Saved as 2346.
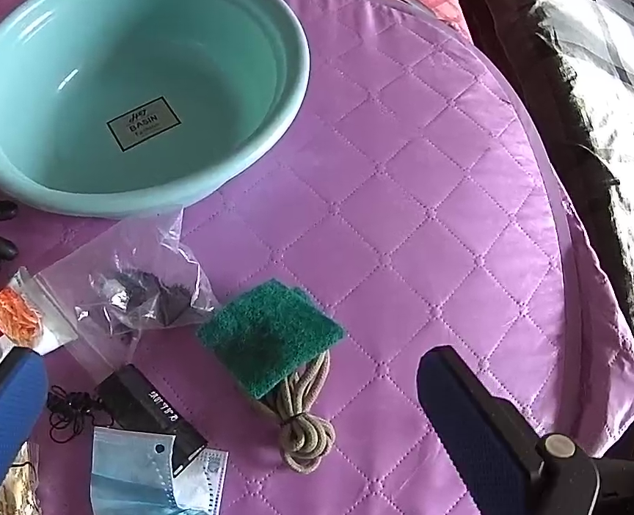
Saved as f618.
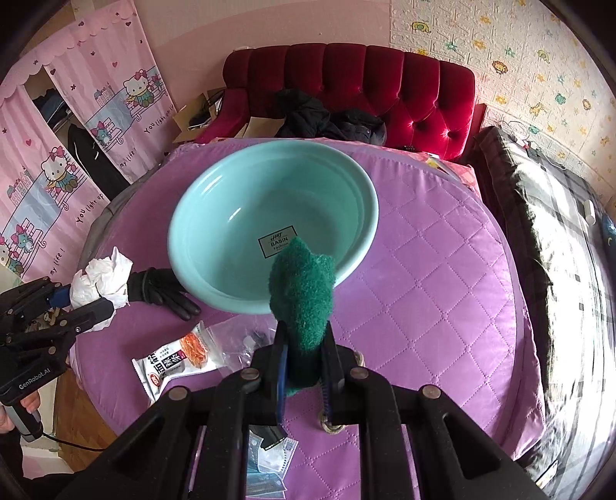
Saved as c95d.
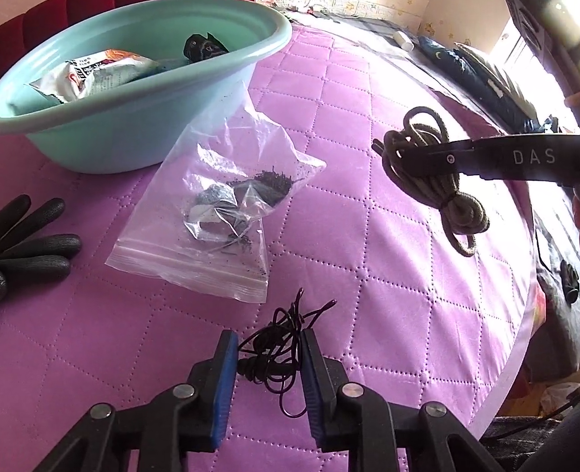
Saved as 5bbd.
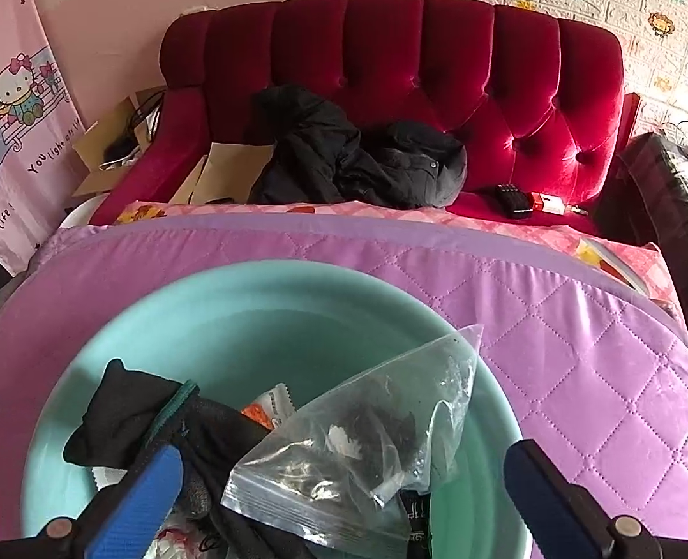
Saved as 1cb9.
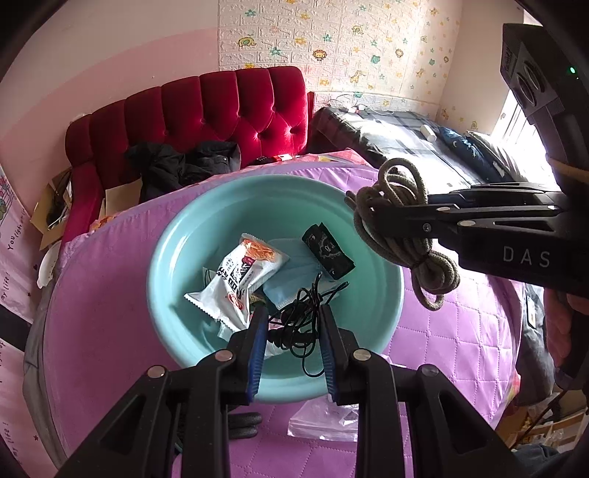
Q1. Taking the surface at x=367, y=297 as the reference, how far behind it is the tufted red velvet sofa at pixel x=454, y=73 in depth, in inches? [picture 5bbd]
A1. 24.3in

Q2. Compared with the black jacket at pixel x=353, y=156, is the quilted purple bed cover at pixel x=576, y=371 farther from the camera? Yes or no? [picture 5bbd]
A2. No

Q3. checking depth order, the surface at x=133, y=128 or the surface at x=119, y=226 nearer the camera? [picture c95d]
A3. The surface at x=133, y=128

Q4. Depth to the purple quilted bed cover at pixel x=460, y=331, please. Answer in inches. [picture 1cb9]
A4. 10.4in

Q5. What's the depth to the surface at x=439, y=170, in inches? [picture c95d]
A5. 5.8in

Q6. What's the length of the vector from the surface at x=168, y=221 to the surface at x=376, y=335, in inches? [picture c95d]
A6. 5.8in

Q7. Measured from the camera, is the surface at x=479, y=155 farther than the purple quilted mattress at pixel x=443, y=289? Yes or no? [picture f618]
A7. Yes

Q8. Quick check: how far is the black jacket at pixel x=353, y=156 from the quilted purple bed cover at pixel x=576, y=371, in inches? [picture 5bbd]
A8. 27.3in

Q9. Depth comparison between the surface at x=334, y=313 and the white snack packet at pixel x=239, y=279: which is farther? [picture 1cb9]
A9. The surface at x=334, y=313

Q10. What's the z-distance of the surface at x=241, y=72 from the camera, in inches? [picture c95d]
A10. 6.3in

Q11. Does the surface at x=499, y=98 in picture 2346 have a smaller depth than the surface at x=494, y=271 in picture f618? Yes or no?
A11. No

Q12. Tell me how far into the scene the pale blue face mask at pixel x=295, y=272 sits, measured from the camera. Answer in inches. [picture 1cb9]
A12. 11.4in

